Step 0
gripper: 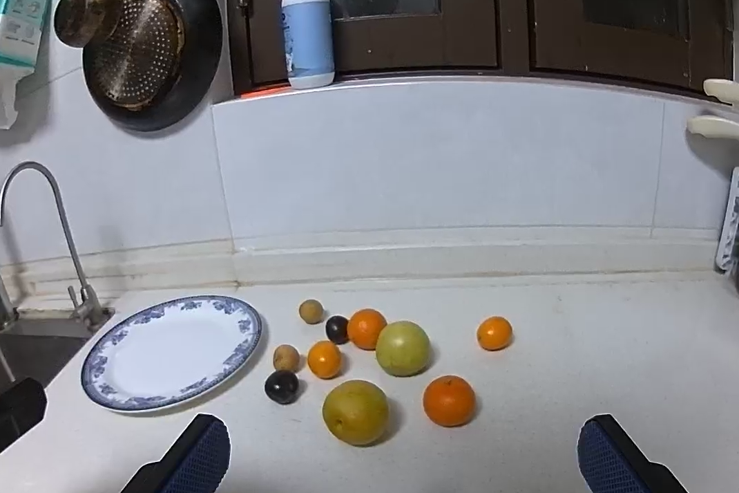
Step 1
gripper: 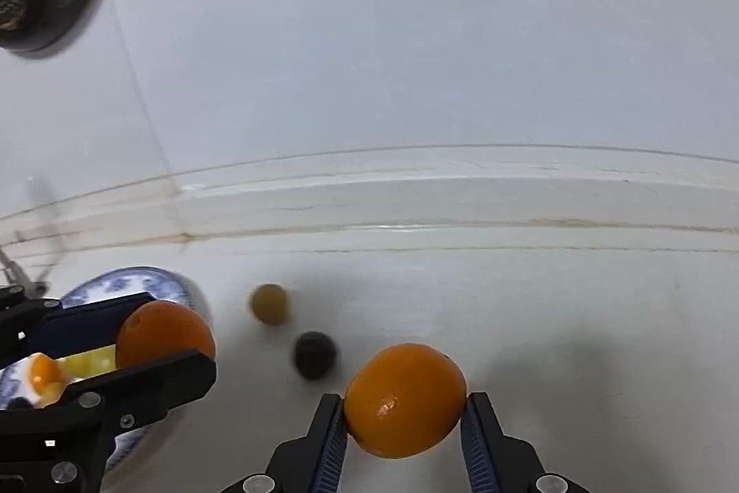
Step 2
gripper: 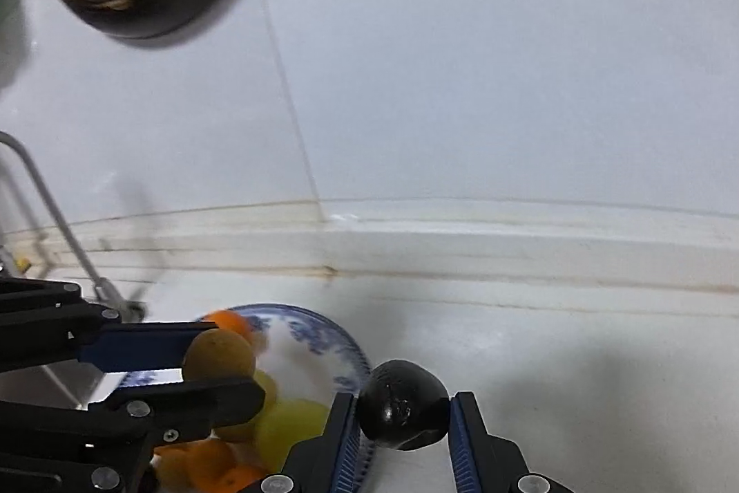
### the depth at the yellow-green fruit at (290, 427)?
20.5 centimeters

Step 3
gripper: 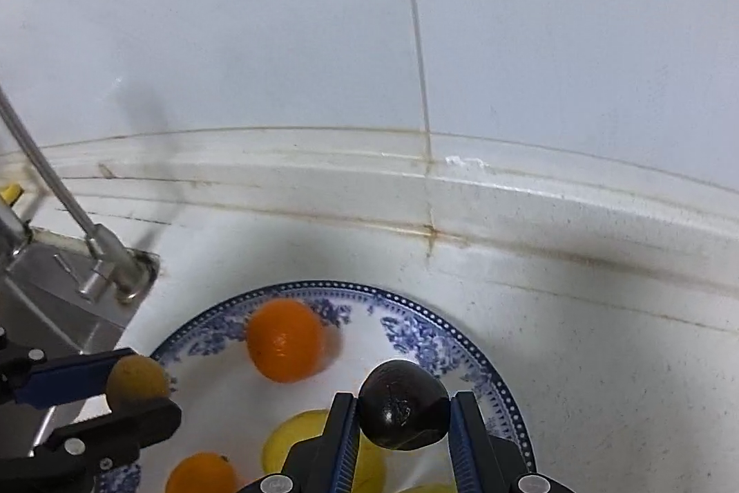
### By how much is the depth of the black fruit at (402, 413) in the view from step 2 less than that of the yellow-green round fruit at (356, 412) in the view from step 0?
18.1 centimeters

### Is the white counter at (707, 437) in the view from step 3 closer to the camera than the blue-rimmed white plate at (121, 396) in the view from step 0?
Yes

